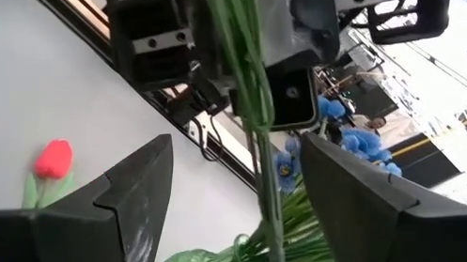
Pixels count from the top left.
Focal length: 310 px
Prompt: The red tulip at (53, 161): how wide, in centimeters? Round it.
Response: approx. 3cm

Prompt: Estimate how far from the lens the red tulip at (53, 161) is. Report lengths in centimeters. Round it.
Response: approx. 33cm

